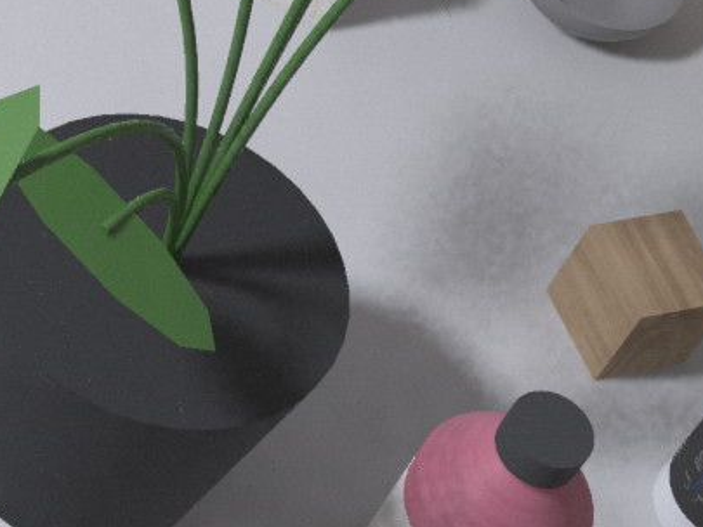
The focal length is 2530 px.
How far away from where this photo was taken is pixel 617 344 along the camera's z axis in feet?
3.314

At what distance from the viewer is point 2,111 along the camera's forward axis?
0.638 m

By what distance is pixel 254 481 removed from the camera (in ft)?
3.094

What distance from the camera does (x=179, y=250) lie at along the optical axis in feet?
2.723

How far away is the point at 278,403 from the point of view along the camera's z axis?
0.821 metres

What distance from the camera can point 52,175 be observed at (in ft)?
2.397

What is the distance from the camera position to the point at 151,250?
0.744m
